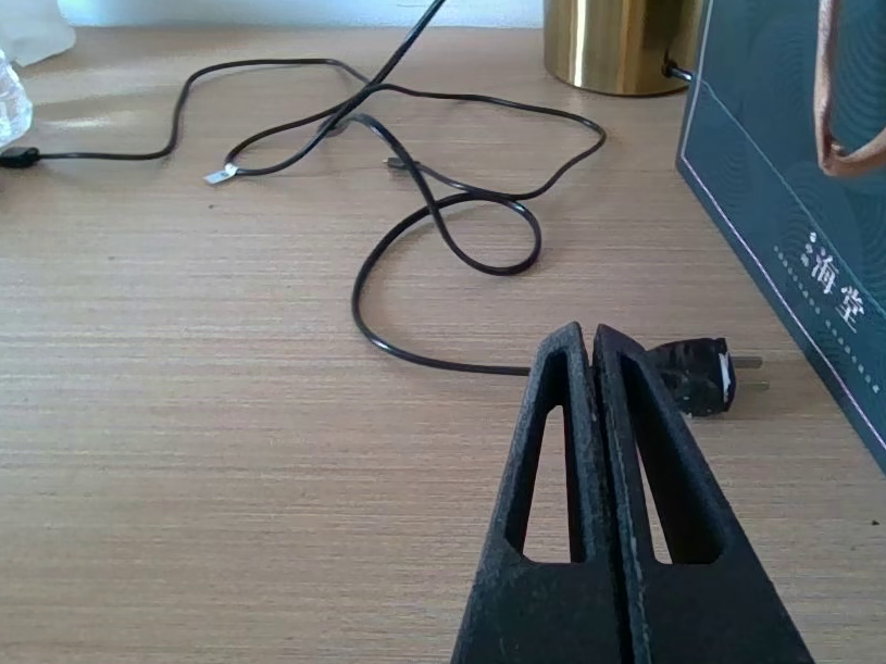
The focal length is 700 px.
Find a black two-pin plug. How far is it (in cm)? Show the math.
Pixel: (701, 376)
Endpoints: (687, 339), (702, 416)
Apparent size = √((702 - 687)² + (416 - 339)²) = 78 px
Physical size ≈ 3.2 cm
Depth = focal length · physical size / apparent size = 700 · 3.2 / 78 = 28.7 cm
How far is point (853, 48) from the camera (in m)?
0.239
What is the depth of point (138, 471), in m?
0.273
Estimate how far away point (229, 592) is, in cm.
23.8
